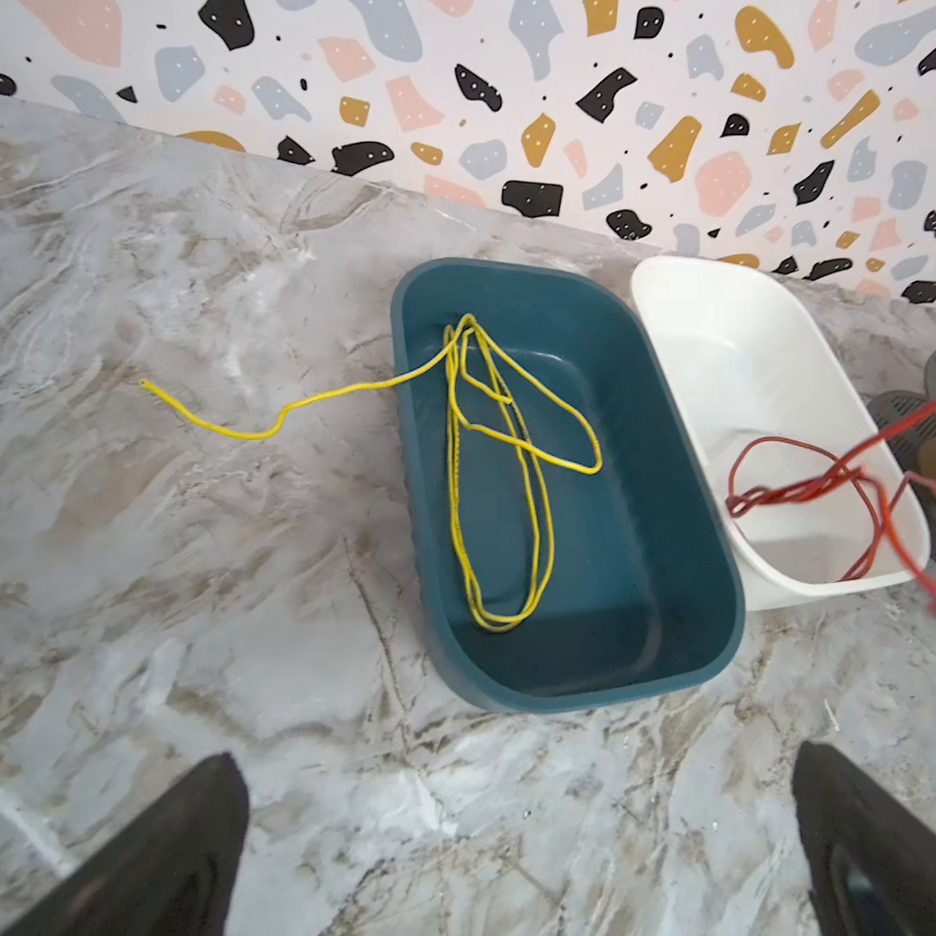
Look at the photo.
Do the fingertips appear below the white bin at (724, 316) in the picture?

Yes

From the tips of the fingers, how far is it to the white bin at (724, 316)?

About 17.7 in

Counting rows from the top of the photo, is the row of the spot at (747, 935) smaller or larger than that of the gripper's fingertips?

Larger

